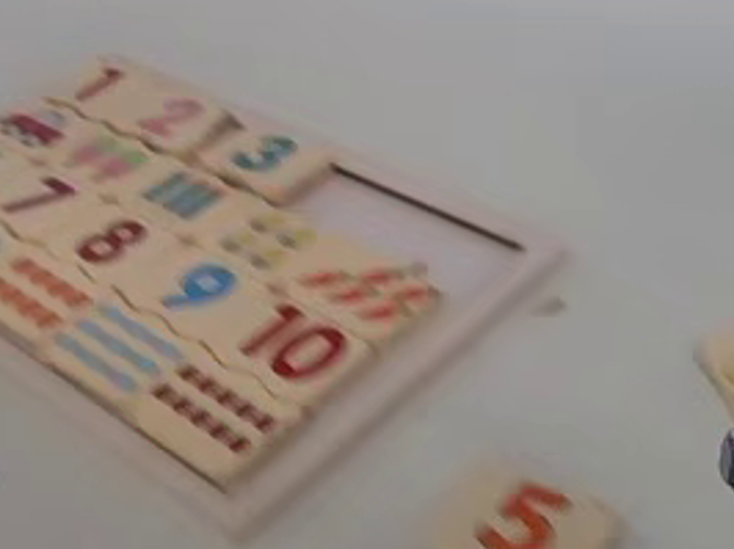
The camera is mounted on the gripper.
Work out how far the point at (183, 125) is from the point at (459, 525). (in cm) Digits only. 18.5
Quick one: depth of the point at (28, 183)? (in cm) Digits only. 34.3
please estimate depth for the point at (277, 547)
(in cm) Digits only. 23.0
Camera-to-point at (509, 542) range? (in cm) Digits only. 22.8
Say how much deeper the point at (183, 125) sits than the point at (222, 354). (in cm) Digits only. 8.8
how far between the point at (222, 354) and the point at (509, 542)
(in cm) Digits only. 8.9
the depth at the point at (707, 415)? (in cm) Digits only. 25.8
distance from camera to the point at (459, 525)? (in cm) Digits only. 23.2
